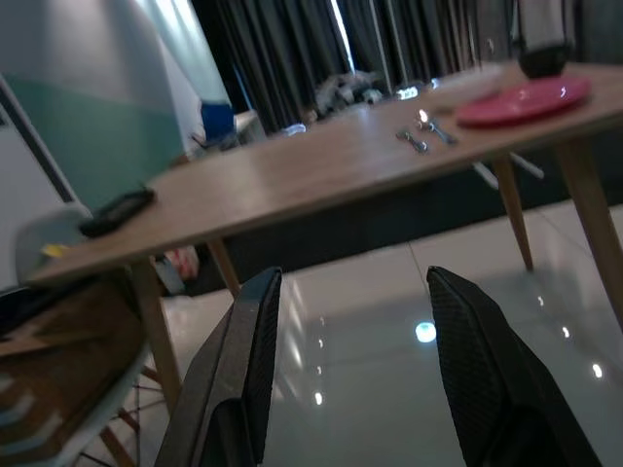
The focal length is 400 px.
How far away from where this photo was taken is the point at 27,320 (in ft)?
2.587

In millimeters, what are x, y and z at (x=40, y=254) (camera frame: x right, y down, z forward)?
(-649, 56, 949)

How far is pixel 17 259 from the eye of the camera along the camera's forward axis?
966 mm

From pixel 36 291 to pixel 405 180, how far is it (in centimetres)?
80.7

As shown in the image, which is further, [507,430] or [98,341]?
[98,341]

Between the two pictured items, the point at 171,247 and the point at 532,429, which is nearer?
the point at 532,429

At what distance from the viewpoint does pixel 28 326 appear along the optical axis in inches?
30.55

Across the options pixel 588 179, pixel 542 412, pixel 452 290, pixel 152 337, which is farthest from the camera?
pixel 152 337

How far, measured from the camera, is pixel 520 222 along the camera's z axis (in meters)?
1.155

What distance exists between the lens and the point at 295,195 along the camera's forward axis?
607 mm

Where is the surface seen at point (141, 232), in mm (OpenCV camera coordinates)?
(-311, 2, 725)

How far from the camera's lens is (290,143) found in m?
0.959

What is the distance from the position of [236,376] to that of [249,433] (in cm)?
1.0

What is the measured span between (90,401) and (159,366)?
0.488 ft

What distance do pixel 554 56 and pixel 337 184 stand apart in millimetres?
462

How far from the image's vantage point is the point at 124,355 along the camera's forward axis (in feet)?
2.950

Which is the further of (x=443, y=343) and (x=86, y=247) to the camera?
(x=86, y=247)

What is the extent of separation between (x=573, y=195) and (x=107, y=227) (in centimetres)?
83.9

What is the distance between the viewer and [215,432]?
0.213ft

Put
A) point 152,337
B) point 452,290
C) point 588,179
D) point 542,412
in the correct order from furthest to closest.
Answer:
point 152,337 → point 588,179 → point 452,290 → point 542,412

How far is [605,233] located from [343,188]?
0.443 m

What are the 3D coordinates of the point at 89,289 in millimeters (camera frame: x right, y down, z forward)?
(-488, 128, 869)

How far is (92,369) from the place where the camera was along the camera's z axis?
32.62 inches
